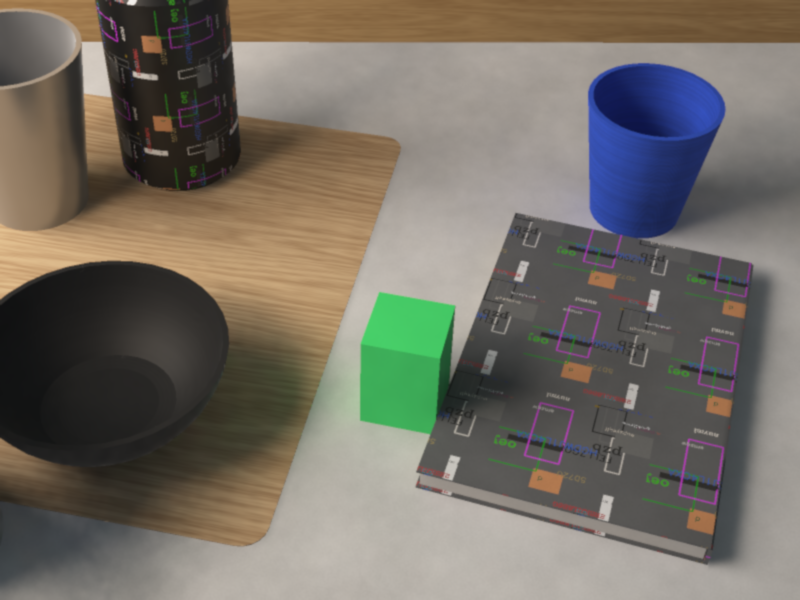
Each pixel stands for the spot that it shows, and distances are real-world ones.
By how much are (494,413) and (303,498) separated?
102mm

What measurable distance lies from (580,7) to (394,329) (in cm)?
74.3

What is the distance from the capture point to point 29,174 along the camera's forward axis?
0.658 meters

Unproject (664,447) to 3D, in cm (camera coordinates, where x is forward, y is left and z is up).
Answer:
(56.9, -12.7, -7.1)

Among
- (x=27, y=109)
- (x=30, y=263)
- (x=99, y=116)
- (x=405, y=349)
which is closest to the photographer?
(x=405, y=349)

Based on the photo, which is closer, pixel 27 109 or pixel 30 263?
pixel 27 109

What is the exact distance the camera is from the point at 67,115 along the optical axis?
0.649m

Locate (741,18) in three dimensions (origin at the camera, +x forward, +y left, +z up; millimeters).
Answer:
(1226, -353, 291)

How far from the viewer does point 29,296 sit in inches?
23.44

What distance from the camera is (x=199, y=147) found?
27.46 inches

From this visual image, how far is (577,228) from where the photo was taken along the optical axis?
687 millimetres

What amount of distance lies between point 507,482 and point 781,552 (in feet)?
0.422

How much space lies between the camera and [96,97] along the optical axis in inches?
31.19

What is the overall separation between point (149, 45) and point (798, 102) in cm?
44.0

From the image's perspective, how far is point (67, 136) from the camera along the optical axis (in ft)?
2.158

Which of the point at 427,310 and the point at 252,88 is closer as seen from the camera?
the point at 427,310

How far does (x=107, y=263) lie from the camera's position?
1.990 ft
